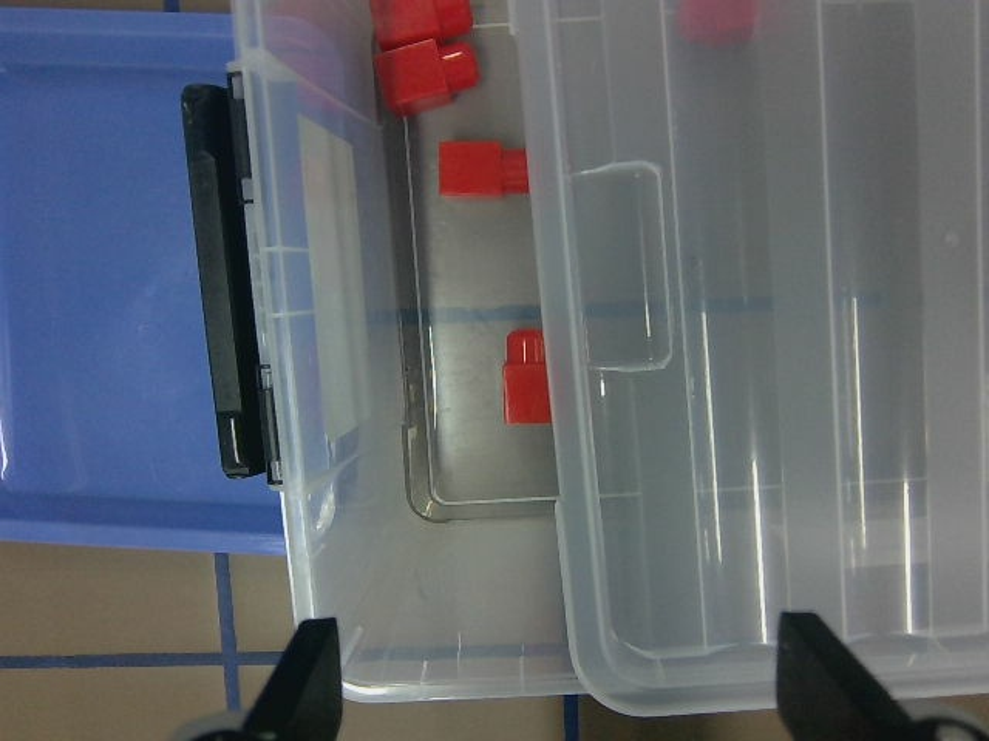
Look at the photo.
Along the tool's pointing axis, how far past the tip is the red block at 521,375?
279 millimeters
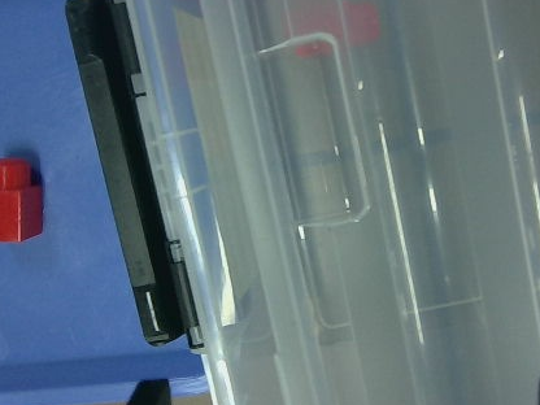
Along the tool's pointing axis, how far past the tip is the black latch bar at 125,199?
139 millimeters
